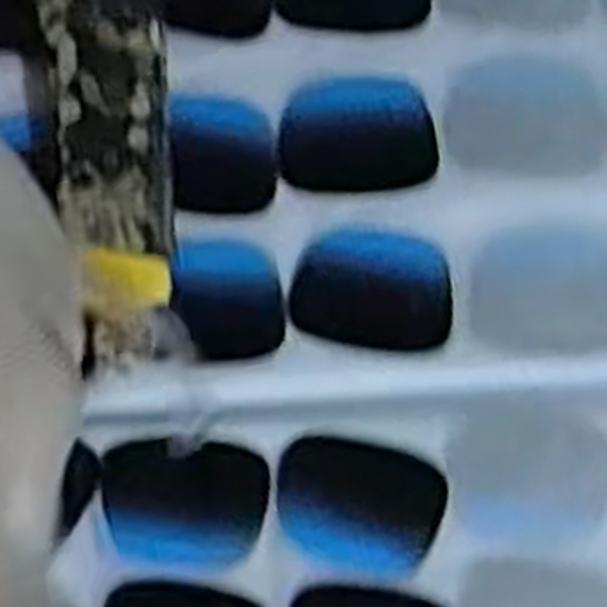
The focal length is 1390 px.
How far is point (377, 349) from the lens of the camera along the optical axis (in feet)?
1.404

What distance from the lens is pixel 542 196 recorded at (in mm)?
437

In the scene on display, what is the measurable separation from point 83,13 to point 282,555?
171 mm

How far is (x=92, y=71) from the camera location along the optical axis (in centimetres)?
41.3

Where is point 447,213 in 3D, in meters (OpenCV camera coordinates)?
(0.044, -0.028, 0.434)

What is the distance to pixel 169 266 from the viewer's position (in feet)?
1.364

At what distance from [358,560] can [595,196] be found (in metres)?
0.132

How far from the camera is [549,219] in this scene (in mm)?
437

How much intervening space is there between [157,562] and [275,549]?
0.035 metres

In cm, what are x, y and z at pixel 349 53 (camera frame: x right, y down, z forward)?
(1.5, -7.9, 43.7)

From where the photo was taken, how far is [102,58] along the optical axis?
0.413 meters

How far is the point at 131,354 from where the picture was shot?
0.416m

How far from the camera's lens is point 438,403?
1.403 ft

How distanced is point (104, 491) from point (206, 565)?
0.120ft

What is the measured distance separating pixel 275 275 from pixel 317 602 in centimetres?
9.6

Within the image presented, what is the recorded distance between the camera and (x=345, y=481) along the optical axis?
1.388ft

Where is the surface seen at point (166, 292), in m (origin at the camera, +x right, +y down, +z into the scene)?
(-0.041, -0.003, 0.415)
